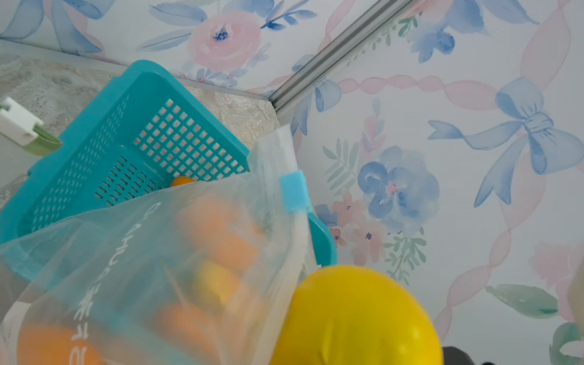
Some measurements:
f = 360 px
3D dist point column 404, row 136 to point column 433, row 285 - 256 mm
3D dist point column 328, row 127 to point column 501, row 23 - 318 mm
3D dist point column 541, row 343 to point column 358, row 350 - 655 mm
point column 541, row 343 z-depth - 596 mm
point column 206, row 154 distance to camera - 461 mm
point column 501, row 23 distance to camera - 616 mm
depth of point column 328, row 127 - 774 mm
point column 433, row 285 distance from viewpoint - 676 mm
